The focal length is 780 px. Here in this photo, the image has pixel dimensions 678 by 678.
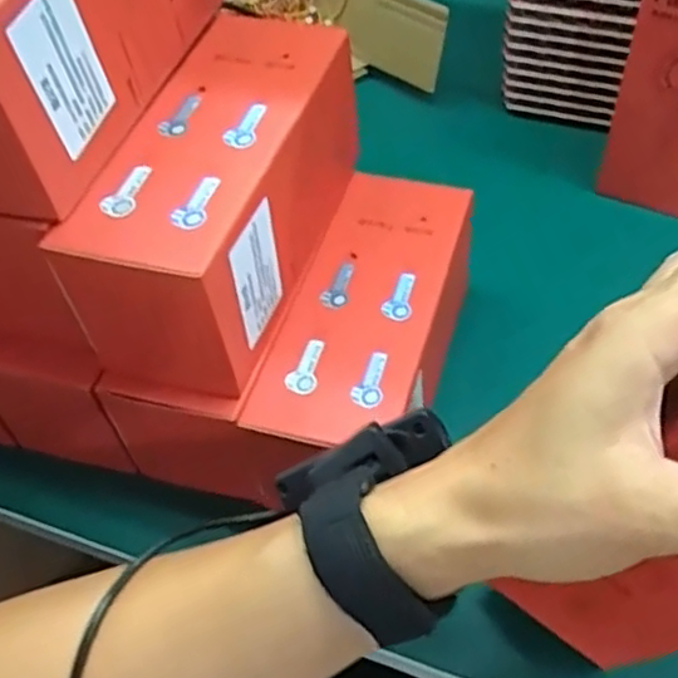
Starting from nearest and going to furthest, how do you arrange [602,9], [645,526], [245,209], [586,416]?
[645,526] → [586,416] → [245,209] → [602,9]

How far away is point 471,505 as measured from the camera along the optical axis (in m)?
0.23

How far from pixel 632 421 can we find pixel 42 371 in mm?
295

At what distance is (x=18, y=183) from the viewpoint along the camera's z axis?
33.1cm

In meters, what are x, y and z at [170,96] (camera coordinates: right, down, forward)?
(-0.080, -0.117, 0.385)

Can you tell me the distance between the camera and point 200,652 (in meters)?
0.26

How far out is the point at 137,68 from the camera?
36.9cm

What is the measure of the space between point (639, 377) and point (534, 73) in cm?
44.7

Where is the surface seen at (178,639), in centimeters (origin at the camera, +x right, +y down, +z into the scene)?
(-5.2, 10.0, 26.2)

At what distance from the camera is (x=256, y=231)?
1.145 feet

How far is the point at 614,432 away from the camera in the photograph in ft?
0.68

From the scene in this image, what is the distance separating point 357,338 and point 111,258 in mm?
127

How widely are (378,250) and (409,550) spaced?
22.4 cm

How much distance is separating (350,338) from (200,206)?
0.343ft

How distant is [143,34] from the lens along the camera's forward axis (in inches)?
14.58

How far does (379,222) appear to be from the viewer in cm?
44.0

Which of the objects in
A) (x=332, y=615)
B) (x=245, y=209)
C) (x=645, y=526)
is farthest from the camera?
(x=245, y=209)

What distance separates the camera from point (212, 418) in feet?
1.22

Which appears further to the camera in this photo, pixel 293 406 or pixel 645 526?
pixel 293 406

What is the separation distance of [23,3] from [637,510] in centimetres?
26.7

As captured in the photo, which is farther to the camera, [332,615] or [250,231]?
[250,231]

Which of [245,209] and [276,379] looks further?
[276,379]

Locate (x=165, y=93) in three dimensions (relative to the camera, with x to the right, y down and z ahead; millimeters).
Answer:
(-83, -118, 385)
